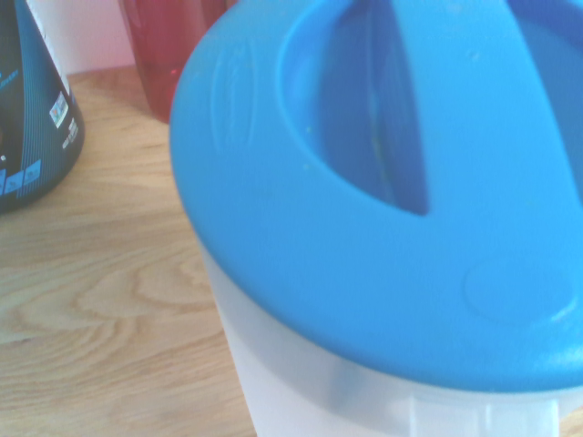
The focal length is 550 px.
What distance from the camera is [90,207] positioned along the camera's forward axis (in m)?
0.384

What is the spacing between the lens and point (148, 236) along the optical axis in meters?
0.371

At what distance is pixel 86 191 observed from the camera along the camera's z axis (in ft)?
1.284

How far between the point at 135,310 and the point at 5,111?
147mm

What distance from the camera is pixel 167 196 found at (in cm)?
39.2

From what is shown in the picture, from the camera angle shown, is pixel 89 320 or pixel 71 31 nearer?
pixel 89 320

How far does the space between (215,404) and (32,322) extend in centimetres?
12.1

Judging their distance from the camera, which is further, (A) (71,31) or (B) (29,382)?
(A) (71,31)

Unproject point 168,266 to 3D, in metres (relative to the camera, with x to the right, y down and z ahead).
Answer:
(-0.081, 0.034, 0.357)

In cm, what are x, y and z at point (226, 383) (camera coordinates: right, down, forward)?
(-3.8, 9.7, 31.4)

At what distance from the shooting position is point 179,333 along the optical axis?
0.330 m

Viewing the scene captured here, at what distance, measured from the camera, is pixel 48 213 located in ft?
1.244

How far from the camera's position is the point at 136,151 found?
0.415 m

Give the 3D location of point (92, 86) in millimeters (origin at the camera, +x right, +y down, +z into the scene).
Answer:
(-164, -104, 455)

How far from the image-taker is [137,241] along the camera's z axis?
36.8 centimetres

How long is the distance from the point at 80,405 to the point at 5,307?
8.2cm

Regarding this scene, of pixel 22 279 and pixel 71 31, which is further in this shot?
pixel 71 31

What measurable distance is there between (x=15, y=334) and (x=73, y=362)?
41 millimetres

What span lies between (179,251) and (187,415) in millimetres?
106

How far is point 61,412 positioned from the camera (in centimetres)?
30.0

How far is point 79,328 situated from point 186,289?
0.065 m
